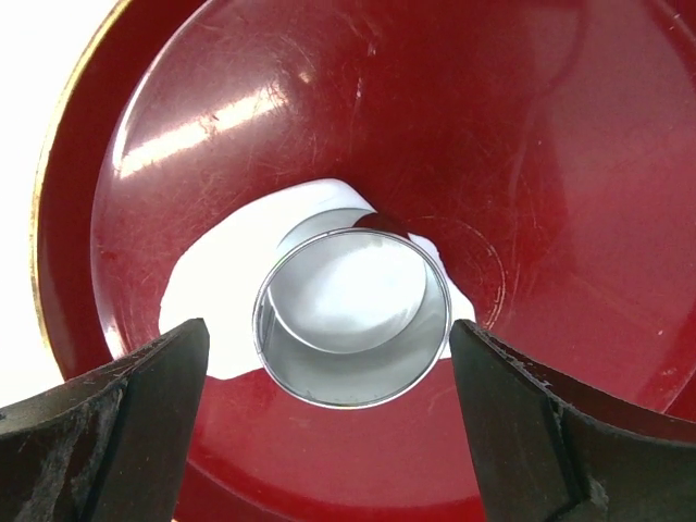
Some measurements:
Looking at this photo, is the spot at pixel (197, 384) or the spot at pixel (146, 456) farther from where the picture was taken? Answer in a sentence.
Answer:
Of the pair the spot at pixel (197, 384) and the spot at pixel (146, 456), the one farther out is the spot at pixel (197, 384).
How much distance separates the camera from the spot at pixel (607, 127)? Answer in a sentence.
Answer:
The range from the camera to the spot at pixel (607, 127) is 0.187 m.
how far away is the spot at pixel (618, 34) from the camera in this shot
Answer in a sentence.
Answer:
The estimated depth of the spot at pixel (618, 34) from the camera is 0.175 m.
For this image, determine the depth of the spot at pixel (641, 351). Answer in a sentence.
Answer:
The depth at the spot at pixel (641, 351) is 0.221 m.
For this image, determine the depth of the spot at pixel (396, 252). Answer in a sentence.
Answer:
The spot at pixel (396, 252) has a depth from the camera of 0.193 m.
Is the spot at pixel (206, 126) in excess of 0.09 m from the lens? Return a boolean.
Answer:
True
